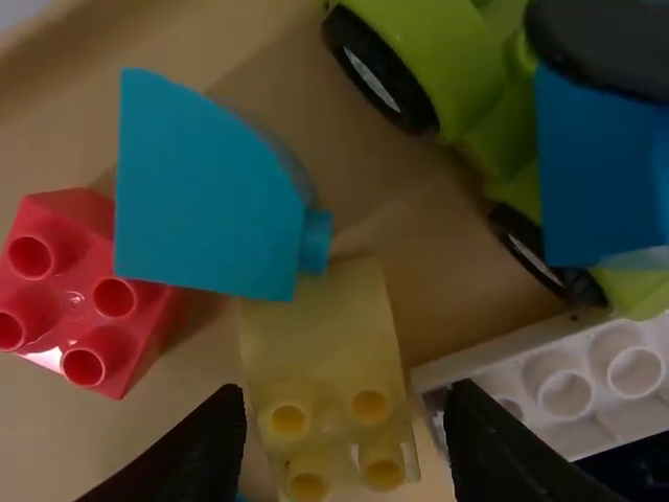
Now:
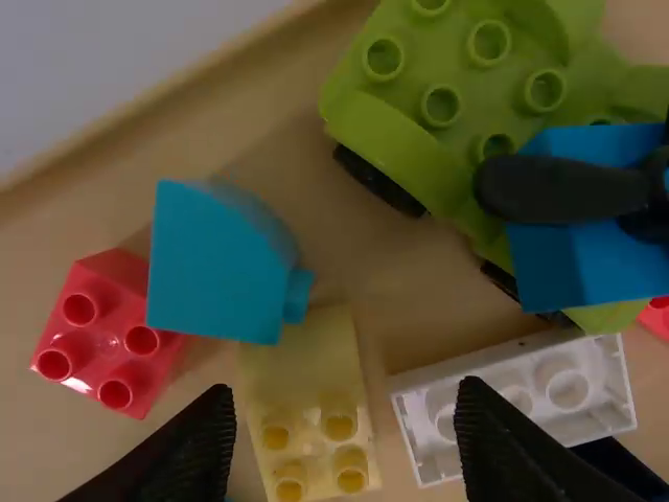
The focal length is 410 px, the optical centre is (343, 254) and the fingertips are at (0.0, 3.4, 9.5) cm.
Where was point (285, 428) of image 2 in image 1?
[300, 410]
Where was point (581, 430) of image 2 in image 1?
[650, 419]
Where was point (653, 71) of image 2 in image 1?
out of view
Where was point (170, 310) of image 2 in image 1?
[145, 253]
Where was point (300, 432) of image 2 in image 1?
[319, 414]
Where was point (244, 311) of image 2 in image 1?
[245, 255]
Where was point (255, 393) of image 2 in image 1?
[263, 366]
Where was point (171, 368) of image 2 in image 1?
[156, 335]
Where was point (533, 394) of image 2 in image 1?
[591, 379]
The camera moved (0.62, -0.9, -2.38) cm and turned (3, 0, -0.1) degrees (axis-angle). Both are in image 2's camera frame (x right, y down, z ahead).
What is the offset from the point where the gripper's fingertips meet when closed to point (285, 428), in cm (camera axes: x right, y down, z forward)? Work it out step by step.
In image 1: (300, 410)
Lens distortion: small
With the camera's turn undone = (300, 410) rotated by (-3, 0, 0.1) degrees = (299, 435)
Shift in x = 299 − 285 = 14 px
Pixels from centre = 299 − 343 = -44 px
Depth = (focal length × move right − pixels from centre × move ahead) / shift = (410 × 0.62 − (-44) × (-2.38)) / 14 = (254.2 − 104.72) / 14 = 149.48 / 14 = 10.7 cm
Right of the camera = (x − centre x) × depth / focal length = (285 − 343) × 10.7 / 410 = -1.5 cm
Down from the camera = (y − centre y) × depth / focal length = (428 − 254) × 10.7 / 410 = 4.5 cm
Offset = (right, down, depth) − fingertips = (-1.5, 4.5, 10.7) − (0.0, 3.4, 9.5) = (-1.5, 1.1, 1.2) cm
If I closed now, would that point be between the fingertips? maybe
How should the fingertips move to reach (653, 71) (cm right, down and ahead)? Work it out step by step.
In image 1: out of view, so can't triangulate
Estimated depth ≈ 8.8 cm
Right of the camera ≈ 6.8 cm
Down from the camera ≈ -4.0 cm
Offset = (right, down, depth) − fingertips = (6.8, -4.0, 8.8) − (0.0, 3.4, 9.5) = (6.8, -7.4, -0.7) cm
If I closed now, would that point be between the fingertips? no
